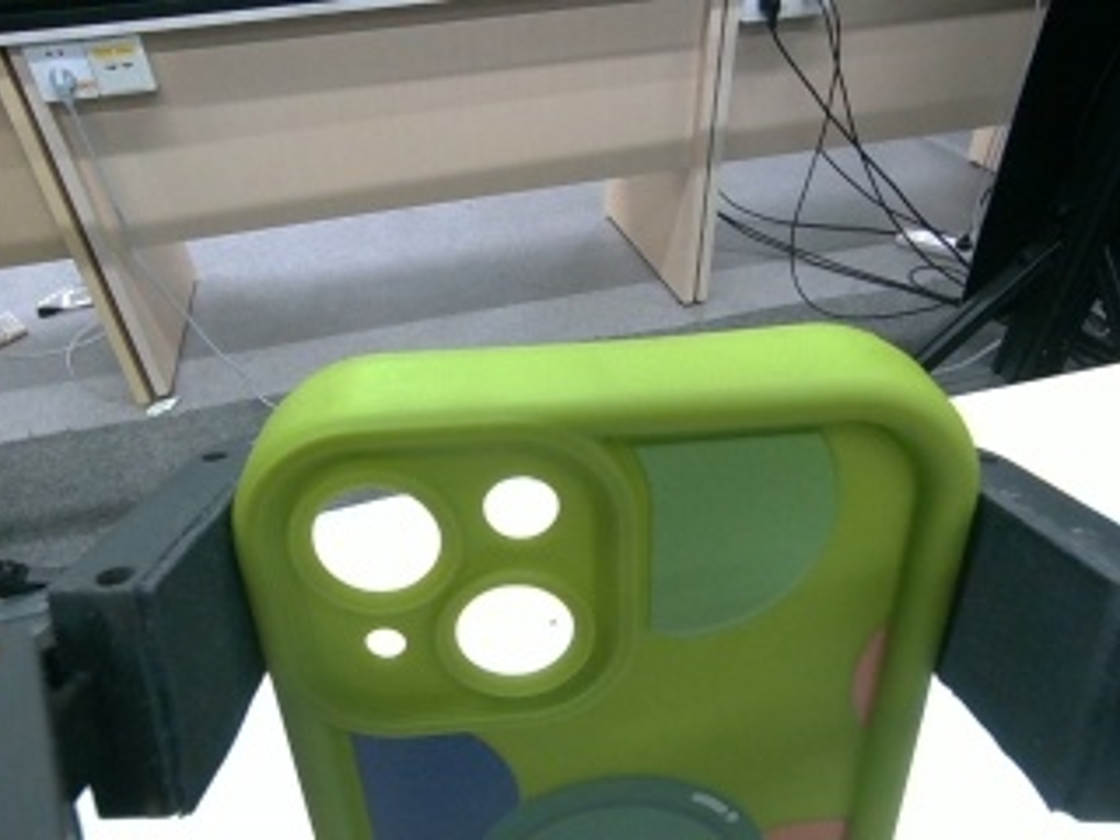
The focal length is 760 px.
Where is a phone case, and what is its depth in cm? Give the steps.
Pixel: (600, 551)
Edges: (246, 582), (953, 582)
Size in the image = 953 - 246 = 707 px
True size ~ 7.3 cm
Depth = focal length * true size / size in the image = 760 * 7.3 / 707 = 7.8 cm
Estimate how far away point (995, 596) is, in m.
0.075
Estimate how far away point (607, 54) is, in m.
1.402
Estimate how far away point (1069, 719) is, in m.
0.067
